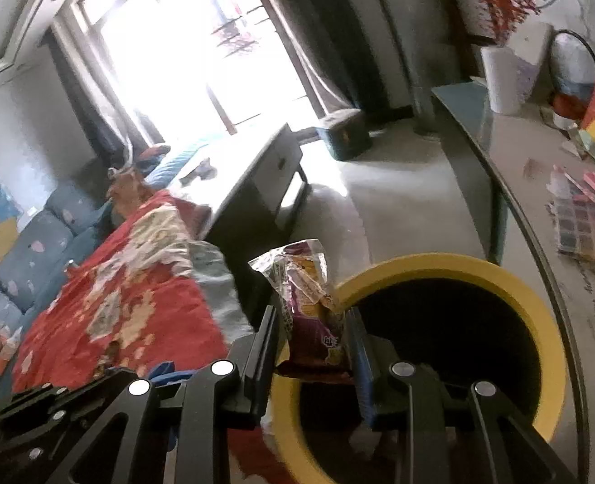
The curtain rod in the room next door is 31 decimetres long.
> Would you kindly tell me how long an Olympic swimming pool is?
50 metres
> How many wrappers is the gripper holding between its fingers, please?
Just one
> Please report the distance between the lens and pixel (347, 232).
I'd say 1.172 meters.
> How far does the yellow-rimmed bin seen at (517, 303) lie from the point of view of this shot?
Approximately 0.192 meters.
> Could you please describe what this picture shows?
A black two-fingered gripper holds a shiny wrapper near a round bin in a living room, with a blue sofa, a red patterned cloth and a bright window behind.
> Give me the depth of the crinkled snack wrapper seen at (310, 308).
Roughly 0.103 meters.
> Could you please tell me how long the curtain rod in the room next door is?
The curtain rod in the room next door is 31 decimetres long.
